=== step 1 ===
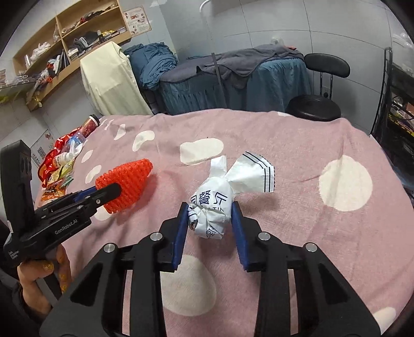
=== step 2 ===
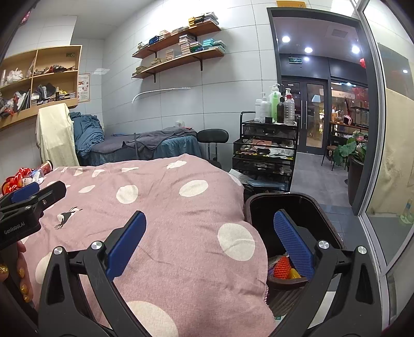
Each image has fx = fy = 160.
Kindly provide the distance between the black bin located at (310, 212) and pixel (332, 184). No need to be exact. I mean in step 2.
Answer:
approximately 2.34 m
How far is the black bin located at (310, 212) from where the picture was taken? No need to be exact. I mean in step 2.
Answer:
approximately 0.38 m
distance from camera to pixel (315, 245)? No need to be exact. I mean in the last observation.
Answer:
approximately 0.06 m
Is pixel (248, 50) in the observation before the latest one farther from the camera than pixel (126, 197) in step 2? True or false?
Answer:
true
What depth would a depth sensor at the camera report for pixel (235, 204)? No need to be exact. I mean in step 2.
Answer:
approximately 0.36 m
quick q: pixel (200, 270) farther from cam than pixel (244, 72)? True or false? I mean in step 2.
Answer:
false
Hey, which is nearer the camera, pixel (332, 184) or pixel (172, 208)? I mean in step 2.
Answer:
pixel (172, 208)
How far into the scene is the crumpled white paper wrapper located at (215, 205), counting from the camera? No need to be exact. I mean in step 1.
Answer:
approximately 0.12 m
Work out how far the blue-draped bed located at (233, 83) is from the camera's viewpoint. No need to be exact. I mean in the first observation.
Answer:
approximately 0.66 m
